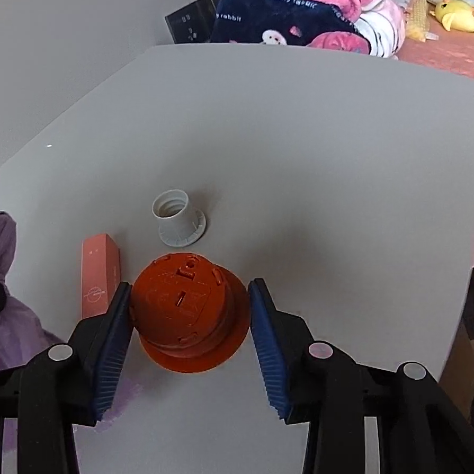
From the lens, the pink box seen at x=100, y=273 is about 192 millimetres away.
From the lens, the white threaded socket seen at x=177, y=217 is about 194 millimetres away.
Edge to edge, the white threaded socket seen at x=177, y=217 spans 38 millimetres.
